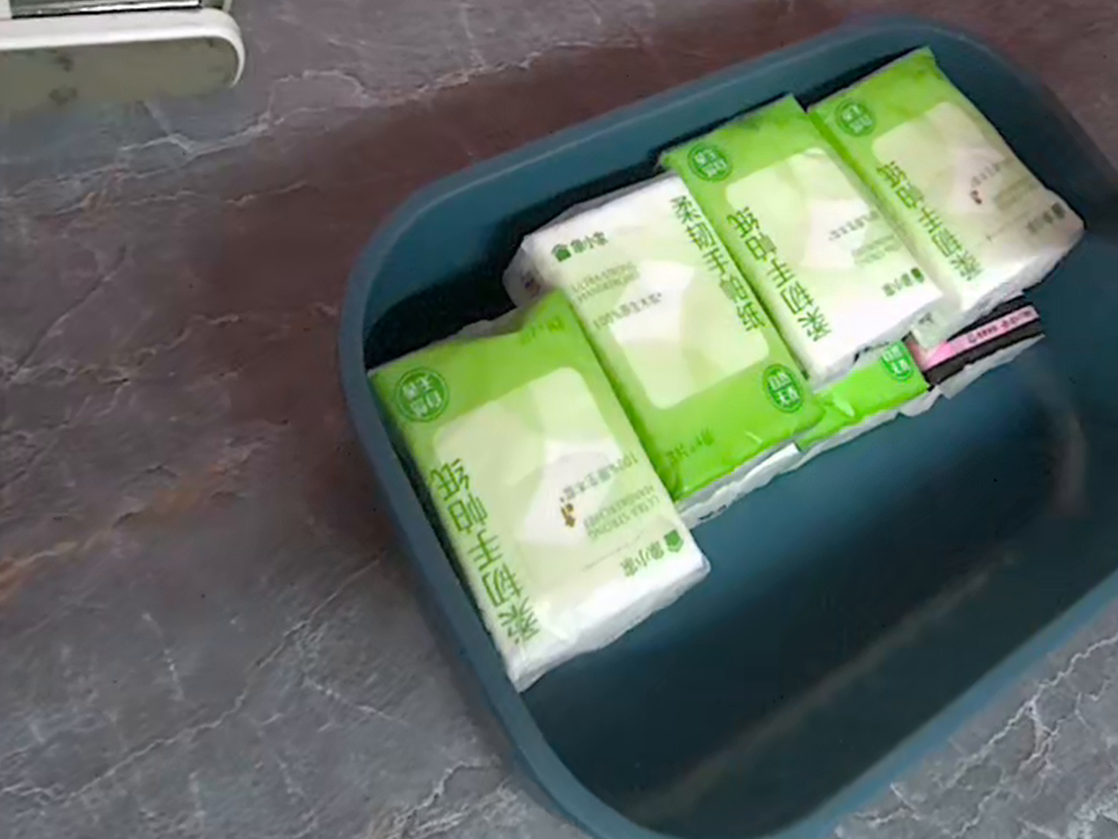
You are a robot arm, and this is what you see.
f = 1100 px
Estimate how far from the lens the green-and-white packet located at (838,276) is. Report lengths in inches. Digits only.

11.8

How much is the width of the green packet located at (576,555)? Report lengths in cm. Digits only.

5.0

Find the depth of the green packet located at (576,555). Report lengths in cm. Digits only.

24.3

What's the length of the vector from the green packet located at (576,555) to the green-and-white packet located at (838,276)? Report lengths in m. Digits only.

0.109

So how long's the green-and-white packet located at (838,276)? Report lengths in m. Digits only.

0.073

